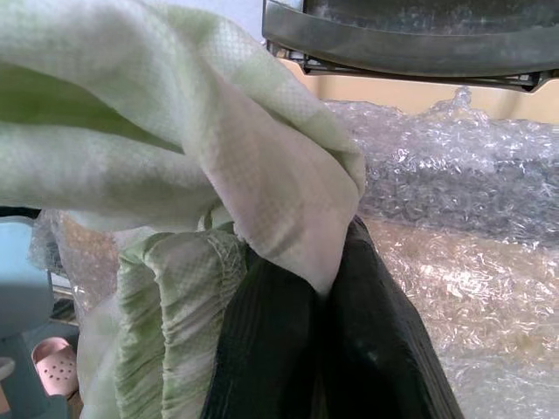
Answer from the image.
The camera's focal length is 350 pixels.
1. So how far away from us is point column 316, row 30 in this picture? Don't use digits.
forty-five centimetres
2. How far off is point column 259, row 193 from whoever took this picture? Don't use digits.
six centimetres
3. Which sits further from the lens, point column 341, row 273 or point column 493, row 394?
point column 493, row 394
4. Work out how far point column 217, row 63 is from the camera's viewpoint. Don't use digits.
seven centimetres
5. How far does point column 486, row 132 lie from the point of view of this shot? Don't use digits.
sixteen centimetres
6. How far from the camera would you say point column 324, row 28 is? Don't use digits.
forty-five centimetres
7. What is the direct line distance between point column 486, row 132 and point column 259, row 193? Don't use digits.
fourteen centimetres
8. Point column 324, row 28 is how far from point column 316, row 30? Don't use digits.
one centimetre
